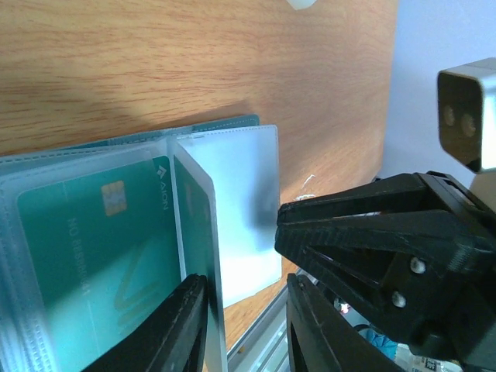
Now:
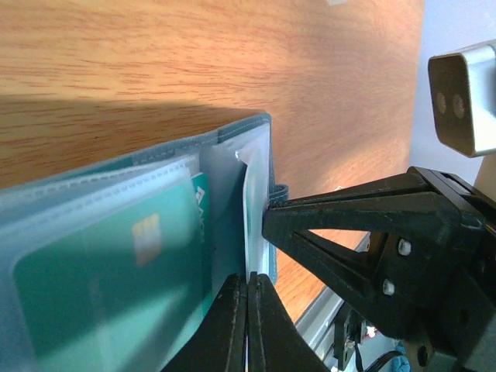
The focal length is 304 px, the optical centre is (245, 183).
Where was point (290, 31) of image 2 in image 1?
[259, 32]
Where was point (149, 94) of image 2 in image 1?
[122, 102]
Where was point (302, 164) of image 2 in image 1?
hidden
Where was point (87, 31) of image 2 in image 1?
[61, 49]
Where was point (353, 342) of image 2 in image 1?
hidden
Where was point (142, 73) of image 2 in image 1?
[114, 84]
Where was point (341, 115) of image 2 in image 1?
[312, 107]
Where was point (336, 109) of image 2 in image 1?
[308, 103]
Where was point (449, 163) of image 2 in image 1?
[421, 148]
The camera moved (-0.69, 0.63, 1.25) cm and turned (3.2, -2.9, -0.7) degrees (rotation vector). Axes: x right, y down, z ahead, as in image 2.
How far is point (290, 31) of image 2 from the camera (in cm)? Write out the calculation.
Match in image 1: (259, 32)
Lens distortion: small
Without the rotation = (259, 32) rotated by (-3.2, 2.9, 0.7) degrees = (276, 52)
Parallax in y = 52 - 31 = 21 px
Pixels from centre = 52 - 183 = -131 px
Depth = (focal length * move down - pixels from centre * move ahead) / parallax = (304 * 0.63 - (-131) * 1.25) / 21 = (191.52 - (-163.75)) / 21 = 355.27 / 21 = 16.9 cm
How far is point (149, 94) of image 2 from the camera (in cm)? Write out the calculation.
Match in image 1: (122, 102)
Lens distortion: small
Without the rotation = (122, 102) rotated by (-3.2, 2.9, 0.7) degrees = (142, 120)
Parallax in y = 120 - 94 = 26 px
Pixels from centre = 120 - 183 = -63 px
Depth = (focal length * move down - pixels from centre * move ahead) / parallax = (304 * 0.63 - (-63) * 1.25) / 26 = (191.52 - (-78.75)) / 26 = 270.27 / 26 = 10.4 cm
